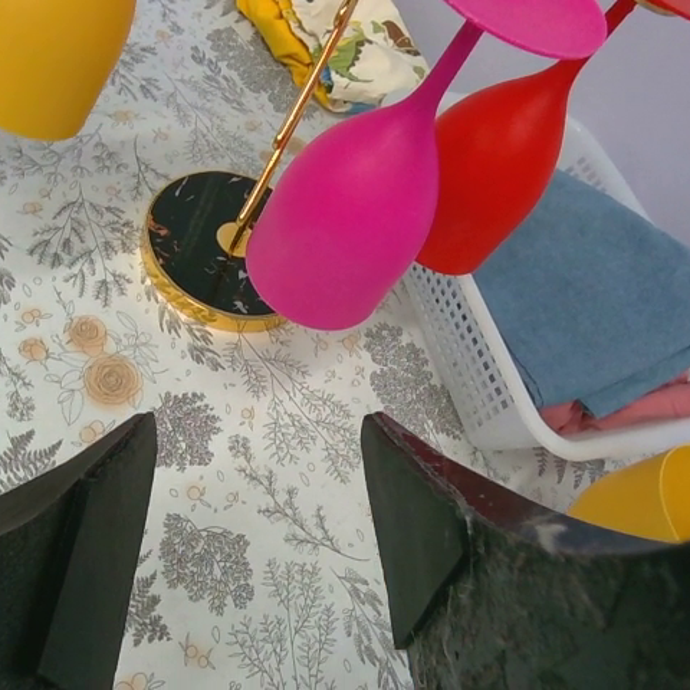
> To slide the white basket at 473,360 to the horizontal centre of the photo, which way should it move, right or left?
left
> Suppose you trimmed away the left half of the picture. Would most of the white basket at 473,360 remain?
yes
